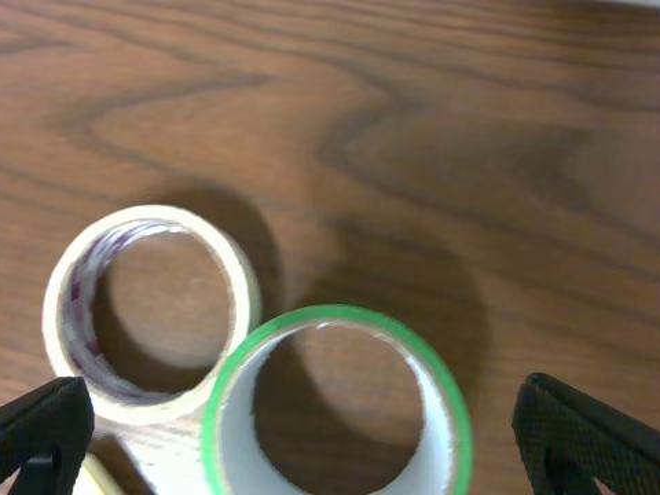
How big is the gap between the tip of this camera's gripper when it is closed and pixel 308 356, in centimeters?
10.6

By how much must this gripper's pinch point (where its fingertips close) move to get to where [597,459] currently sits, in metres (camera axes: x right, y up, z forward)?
(0.047, 0.002, -0.024)

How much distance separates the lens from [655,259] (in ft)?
0.655

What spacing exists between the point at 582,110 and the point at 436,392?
148mm

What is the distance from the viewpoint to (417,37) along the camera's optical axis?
0.714 ft

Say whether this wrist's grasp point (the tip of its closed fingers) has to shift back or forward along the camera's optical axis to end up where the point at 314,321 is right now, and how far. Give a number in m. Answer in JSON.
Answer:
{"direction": "forward", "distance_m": 0.058}

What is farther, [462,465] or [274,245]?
[274,245]

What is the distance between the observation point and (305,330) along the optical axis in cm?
20.2

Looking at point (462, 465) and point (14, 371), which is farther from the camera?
point (14, 371)

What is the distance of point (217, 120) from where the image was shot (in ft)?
0.711

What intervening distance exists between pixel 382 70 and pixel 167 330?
16.1cm

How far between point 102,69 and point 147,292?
0.120m

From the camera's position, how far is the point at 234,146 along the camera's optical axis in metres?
0.215

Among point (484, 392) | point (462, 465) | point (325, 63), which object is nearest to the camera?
point (462, 465)

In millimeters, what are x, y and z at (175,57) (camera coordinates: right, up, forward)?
(-79, 98, 222)

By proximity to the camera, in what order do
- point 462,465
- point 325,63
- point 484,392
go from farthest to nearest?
point 325,63 > point 484,392 > point 462,465

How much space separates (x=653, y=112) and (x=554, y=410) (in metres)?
0.187

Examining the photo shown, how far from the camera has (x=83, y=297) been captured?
0.651 ft

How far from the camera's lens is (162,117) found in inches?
8.59

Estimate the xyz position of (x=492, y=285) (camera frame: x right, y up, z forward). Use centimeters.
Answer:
(7.1, -1.7, 20.1)

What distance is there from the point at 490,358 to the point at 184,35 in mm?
214

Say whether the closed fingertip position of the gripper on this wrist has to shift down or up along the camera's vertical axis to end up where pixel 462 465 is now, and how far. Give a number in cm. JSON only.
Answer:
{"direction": "down", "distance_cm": 3.7}

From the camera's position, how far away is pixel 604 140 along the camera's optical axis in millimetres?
207

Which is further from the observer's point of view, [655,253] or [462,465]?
[655,253]

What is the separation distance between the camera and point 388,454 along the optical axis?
19.3 cm

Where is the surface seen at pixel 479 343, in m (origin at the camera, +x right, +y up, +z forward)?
(0.064, -0.041, 0.198)

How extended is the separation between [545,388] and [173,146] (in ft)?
0.626
